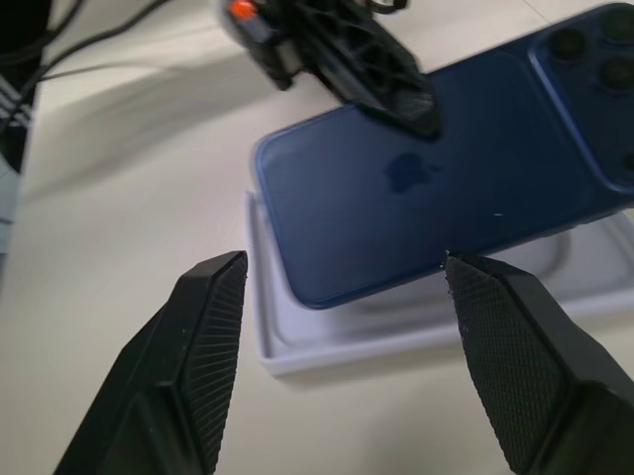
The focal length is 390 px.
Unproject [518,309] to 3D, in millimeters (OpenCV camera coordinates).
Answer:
(36, 13, 68)

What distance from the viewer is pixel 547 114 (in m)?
0.131

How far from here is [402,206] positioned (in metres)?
0.133

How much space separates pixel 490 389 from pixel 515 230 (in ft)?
0.208

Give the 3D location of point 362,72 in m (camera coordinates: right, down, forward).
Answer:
(0.018, -0.058, 0.137)

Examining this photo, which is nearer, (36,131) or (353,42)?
(353,42)

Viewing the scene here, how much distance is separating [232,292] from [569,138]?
0.389 feet

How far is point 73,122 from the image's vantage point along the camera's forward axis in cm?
29.2

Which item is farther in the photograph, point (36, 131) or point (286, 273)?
point (36, 131)

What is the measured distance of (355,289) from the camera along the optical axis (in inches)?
5.22

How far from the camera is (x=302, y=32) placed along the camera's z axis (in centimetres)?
15.0

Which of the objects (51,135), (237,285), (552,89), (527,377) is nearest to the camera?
(527,377)

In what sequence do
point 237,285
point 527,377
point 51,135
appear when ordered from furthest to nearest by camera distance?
1. point 51,135
2. point 237,285
3. point 527,377

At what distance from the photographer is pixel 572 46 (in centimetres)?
13.3

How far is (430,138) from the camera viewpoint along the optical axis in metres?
0.138

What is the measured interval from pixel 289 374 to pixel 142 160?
0.583ft

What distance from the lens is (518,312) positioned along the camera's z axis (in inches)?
2.68

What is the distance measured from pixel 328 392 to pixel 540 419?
0.105 metres

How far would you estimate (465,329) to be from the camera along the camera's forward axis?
90 mm

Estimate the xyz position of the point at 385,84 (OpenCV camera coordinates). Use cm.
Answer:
(2.6, -5.3, 13.6)

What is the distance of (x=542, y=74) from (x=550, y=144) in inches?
1.05

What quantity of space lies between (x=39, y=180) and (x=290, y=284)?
8.79 inches

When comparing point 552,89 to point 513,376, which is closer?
point 513,376
